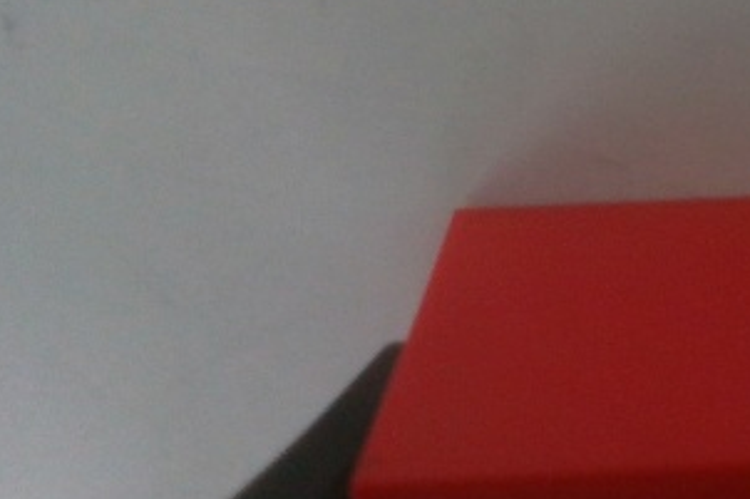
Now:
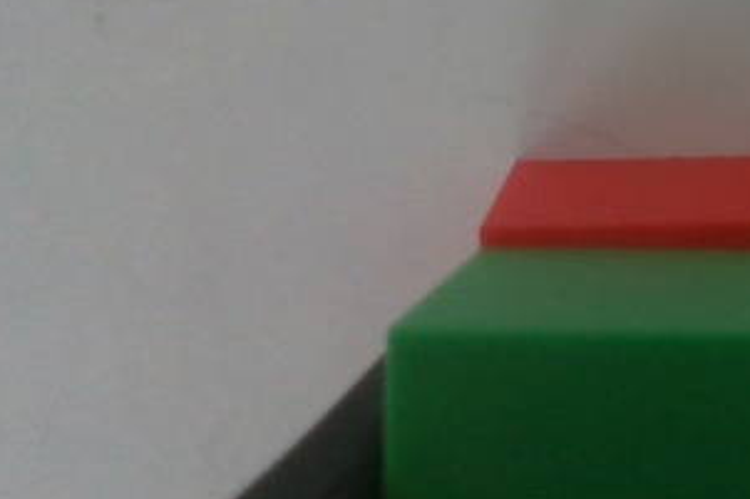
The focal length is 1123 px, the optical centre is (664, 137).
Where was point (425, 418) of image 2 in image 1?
on the gripper
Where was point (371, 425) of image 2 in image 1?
on the gripper
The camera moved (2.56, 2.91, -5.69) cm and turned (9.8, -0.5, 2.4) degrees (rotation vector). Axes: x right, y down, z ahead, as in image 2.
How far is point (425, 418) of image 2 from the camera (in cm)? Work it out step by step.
In image 1: it moves with the camera, so can't triangulate
Depth by eye ≈ 9.8 cm
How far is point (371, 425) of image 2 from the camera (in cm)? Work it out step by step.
In image 1: it moves with the camera, so can't triangulate
Depth by eye ≈ 9.8 cm
